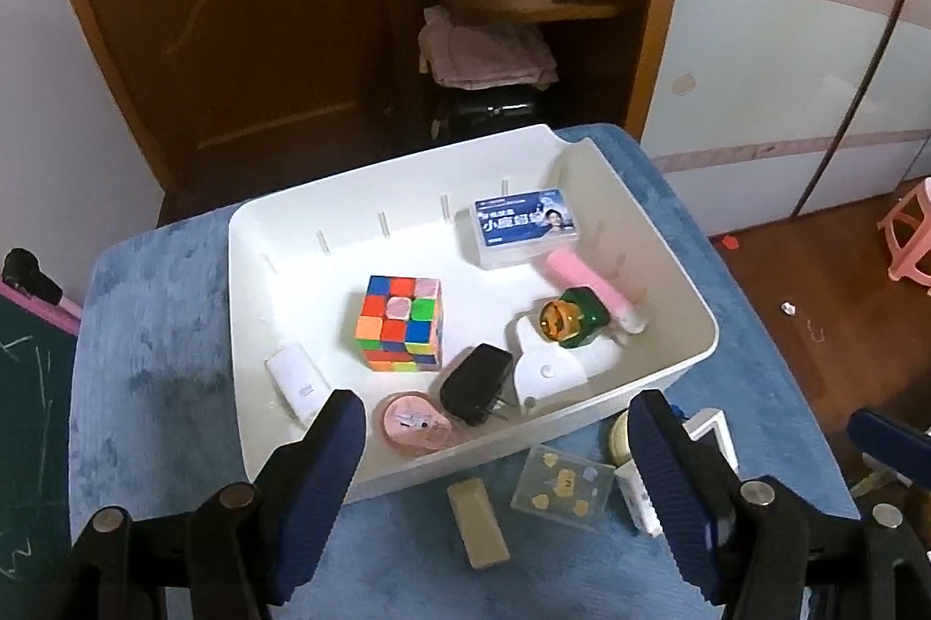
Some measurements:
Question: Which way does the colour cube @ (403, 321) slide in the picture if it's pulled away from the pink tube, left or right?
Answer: Left.

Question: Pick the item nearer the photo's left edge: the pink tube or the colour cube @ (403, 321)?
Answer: The colour cube.

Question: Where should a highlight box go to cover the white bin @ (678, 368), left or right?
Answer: Right.

